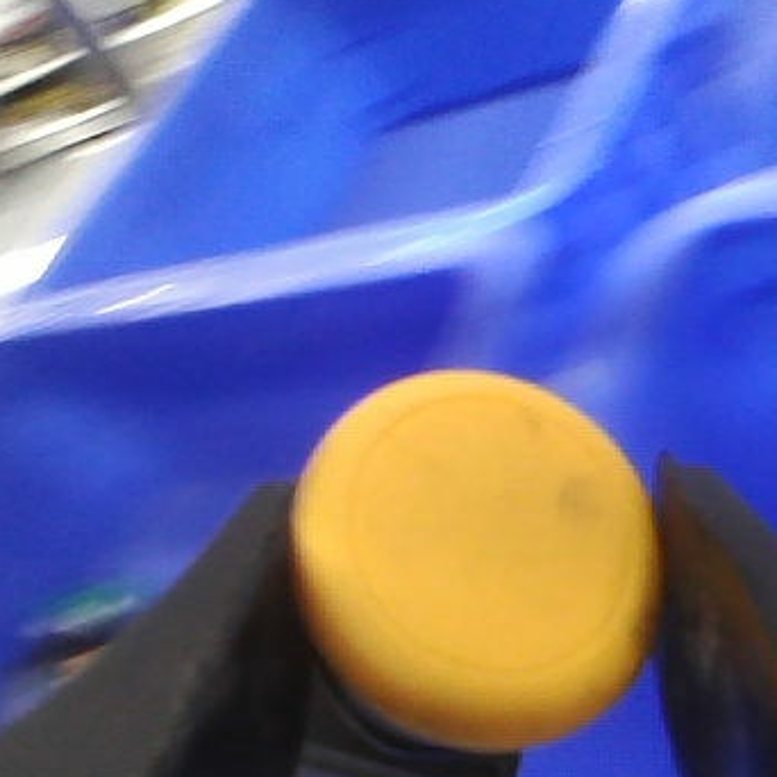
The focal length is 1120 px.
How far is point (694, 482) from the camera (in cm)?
10.8
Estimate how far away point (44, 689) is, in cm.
60.5
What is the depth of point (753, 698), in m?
0.082
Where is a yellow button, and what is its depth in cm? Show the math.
Location: (475, 525)
Endpoints: (475, 373), (475, 748)
Size in pixels = 748 - 373 = 375 px
Physical size ≈ 3.7 cm
Depth = focal length × physical size / size in pixels = 1120 × 3.7 / 375 = 11.1 cm
